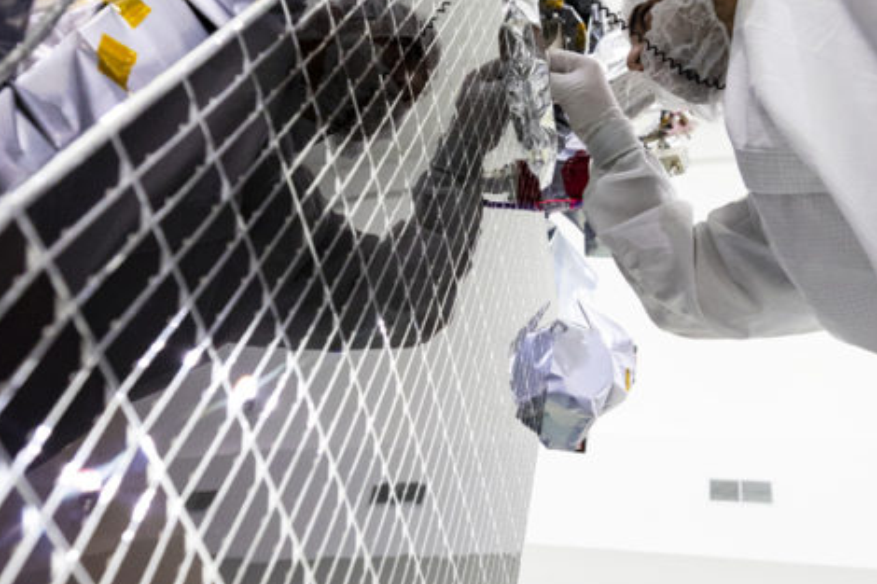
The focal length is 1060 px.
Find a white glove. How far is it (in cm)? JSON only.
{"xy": [590, 103], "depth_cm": 155.5}
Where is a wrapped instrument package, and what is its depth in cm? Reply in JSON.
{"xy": [570, 353], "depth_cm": 157.7}
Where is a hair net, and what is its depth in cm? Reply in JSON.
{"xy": [689, 15], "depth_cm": 145.9}
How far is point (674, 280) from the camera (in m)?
1.486
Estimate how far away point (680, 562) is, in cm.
342.4
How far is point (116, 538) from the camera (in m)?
0.677
